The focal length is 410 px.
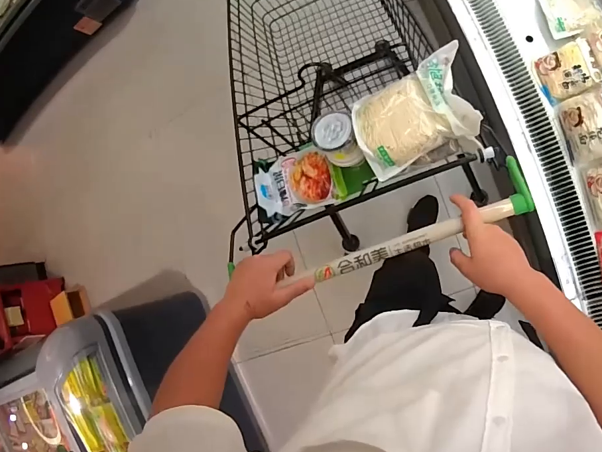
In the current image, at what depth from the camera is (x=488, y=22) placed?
99.4cm

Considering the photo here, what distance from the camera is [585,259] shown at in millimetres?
898

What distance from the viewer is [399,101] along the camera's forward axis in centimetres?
71.4

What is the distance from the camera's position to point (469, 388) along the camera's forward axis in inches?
12.45

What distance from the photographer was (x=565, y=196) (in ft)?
3.007

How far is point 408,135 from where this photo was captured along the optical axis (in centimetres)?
70.1

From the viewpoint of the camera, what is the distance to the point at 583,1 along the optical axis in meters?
0.826

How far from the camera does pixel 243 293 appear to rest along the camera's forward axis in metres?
0.667

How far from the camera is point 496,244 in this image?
0.524 metres

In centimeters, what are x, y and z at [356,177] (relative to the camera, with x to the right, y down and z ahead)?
(11.7, -10.4, 87.4)
